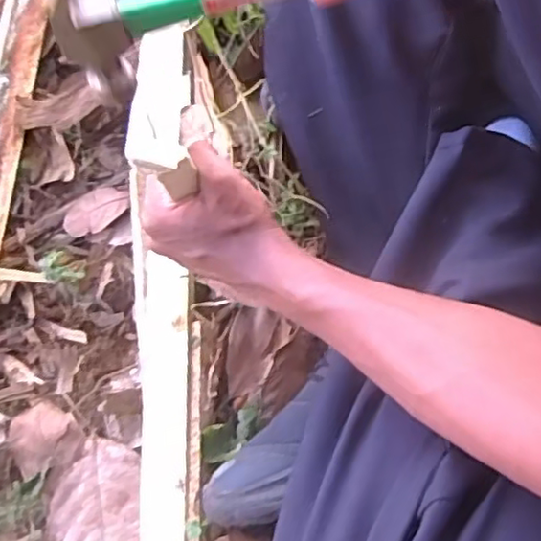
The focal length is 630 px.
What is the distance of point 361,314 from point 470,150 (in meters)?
0.182

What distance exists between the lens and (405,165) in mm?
472

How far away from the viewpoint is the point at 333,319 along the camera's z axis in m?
0.389

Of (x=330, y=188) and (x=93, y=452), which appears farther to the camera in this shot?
(x=93, y=452)

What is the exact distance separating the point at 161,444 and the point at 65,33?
0.332 m

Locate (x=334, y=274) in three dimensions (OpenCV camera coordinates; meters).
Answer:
(0.042, 0.001, 0.403)

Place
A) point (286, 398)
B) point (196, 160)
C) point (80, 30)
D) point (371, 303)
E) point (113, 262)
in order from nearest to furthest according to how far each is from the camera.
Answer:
point (80, 30) < point (371, 303) < point (196, 160) < point (286, 398) < point (113, 262)

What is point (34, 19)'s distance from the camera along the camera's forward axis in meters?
0.639

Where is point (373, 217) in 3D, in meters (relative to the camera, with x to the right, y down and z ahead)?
(0.081, -0.041, 0.483)

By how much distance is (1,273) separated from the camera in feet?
1.976

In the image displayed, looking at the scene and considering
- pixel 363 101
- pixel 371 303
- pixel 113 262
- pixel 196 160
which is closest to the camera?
pixel 371 303

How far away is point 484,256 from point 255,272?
0.158 metres

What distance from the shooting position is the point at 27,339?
23.86 inches

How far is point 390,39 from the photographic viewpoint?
0.426m

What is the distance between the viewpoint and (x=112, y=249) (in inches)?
23.83

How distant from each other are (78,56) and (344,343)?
21.6 centimetres

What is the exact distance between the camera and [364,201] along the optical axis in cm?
48.6

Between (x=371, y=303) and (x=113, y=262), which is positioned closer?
(x=371, y=303)

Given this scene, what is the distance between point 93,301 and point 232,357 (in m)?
0.146

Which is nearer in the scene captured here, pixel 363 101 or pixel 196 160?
pixel 196 160

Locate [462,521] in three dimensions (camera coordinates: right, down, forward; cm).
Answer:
(9.6, 12.1, 32.3)

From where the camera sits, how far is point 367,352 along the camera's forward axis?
373 millimetres

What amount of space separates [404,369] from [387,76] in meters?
0.221
